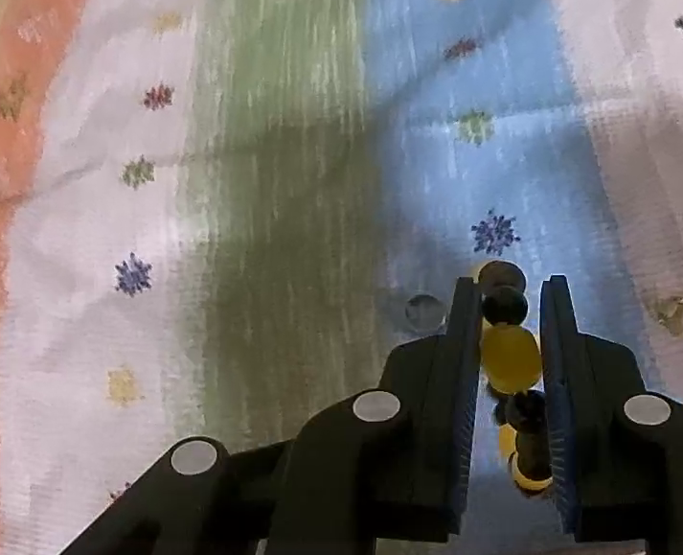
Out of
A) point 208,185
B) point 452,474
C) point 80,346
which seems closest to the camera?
point 452,474

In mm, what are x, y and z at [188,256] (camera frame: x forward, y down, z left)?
(293, -8, 78)

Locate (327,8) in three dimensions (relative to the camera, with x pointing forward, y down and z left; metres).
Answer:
(0.340, -0.164, 0.015)

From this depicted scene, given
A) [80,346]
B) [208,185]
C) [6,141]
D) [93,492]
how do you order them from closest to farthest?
[93,492] → [80,346] → [208,185] → [6,141]

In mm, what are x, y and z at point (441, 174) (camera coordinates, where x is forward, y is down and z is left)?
(284, -50, -49)

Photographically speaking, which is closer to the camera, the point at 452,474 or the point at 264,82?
the point at 452,474

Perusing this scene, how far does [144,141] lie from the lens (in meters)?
0.325

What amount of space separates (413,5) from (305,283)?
0.184 metres

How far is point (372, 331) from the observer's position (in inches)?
10.40

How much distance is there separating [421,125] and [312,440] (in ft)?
0.789

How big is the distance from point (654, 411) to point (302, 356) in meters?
0.201

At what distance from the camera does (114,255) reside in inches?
11.79

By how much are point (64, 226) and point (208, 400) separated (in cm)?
13.4

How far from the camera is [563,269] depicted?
0.255 m

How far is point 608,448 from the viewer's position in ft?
0.241

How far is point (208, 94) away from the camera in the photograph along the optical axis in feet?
1.081

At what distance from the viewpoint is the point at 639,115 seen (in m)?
0.271

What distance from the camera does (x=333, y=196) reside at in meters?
0.292

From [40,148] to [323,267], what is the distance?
0.684 ft

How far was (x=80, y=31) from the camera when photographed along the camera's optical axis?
0.374 m

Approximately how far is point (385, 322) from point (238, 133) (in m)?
0.133

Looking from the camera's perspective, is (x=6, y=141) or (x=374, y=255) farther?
(x=6, y=141)

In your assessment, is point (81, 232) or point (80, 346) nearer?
point (80, 346)
